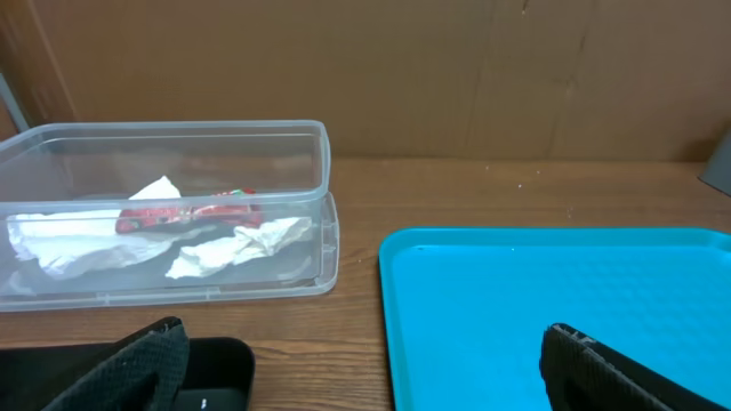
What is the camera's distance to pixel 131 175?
1.462ft

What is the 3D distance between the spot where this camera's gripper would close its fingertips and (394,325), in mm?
212

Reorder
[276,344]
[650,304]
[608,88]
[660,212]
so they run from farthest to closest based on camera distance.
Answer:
1. [608,88]
2. [660,212]
3. [650,304]
4. [276,344]

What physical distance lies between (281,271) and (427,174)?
29.5 cm

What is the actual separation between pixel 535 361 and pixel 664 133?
0.547 metres

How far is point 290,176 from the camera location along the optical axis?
0.460m

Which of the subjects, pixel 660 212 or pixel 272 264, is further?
pixel 660 212

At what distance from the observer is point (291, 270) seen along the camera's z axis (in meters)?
0.351

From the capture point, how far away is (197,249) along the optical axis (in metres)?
0.331

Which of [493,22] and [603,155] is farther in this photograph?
[603,155]

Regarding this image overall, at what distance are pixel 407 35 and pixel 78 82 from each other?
500mm

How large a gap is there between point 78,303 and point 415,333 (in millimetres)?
288

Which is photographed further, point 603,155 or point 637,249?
point 603,155

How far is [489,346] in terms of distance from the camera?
0.955 feet

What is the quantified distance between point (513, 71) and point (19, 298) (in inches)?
24.89

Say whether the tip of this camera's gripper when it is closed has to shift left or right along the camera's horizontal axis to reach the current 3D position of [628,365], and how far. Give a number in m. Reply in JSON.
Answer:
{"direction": "right", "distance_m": 0.051}

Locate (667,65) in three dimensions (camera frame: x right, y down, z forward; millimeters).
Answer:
(451, -212, 552)

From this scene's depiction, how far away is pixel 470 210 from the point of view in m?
0.473

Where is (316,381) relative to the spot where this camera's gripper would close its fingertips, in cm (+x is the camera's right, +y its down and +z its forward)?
(-3.5, 9.1, 16.7)

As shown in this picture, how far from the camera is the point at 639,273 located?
37.2cm

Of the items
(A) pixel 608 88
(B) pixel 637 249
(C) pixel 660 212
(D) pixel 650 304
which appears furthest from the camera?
(A) pixel 608 88

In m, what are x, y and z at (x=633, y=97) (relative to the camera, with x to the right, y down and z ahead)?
(0.417, -0.171, 0.577)

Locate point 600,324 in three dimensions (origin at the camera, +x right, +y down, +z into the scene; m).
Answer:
(0.198, 0.101, 0.313)

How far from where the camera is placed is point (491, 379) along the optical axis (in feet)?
0.874

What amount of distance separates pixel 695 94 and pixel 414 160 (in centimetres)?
45.2

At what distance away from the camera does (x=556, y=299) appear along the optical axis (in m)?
0.339

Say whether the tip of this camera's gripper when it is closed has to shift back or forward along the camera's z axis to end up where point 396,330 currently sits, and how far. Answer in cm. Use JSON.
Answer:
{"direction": "forward", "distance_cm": 19.9}
